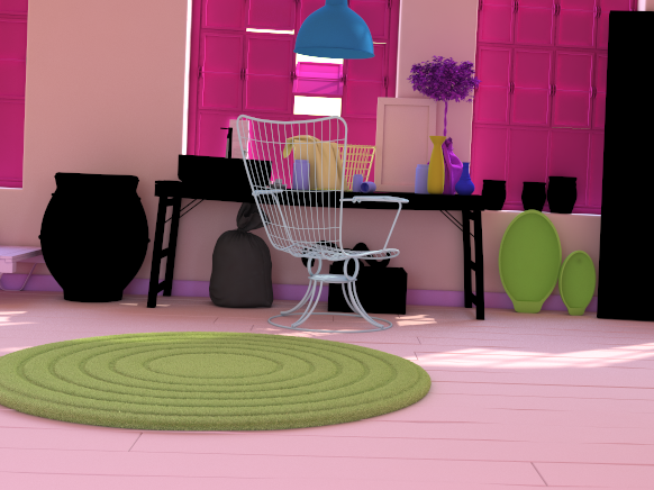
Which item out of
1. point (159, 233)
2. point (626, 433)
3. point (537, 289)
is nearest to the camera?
point (626, 433)

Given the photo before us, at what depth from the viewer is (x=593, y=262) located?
717 centimetres

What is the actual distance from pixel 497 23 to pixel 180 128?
2.43 metres

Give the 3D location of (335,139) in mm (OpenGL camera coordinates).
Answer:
(65, 774, -7342)

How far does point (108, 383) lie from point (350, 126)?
3780mm

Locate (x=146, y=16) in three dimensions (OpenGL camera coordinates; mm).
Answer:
(-1257, 1603, -7076)

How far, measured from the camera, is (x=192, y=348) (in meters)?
4.78

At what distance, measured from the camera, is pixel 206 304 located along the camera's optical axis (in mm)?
6816

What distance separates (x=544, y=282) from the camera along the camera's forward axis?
705cm

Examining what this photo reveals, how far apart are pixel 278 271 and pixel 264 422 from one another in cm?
368

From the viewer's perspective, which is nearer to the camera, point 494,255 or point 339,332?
point 339,332

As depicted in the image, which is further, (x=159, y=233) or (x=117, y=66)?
(x=117, y=66)

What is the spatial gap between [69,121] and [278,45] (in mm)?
1567

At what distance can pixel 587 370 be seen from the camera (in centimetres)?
486

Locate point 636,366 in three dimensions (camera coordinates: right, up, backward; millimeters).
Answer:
(1583, -625, -5003)

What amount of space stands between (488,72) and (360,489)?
4950mm

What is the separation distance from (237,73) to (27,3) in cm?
156

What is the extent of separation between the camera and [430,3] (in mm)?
7048

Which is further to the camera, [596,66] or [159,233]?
[596,66]

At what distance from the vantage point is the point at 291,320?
6.16 m

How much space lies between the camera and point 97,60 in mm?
7099

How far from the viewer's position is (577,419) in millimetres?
3832

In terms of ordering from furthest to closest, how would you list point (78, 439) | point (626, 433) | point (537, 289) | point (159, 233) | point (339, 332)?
point (537, 289), point (159, 233), point (339, 332), point (626, 433), point (78, 439)
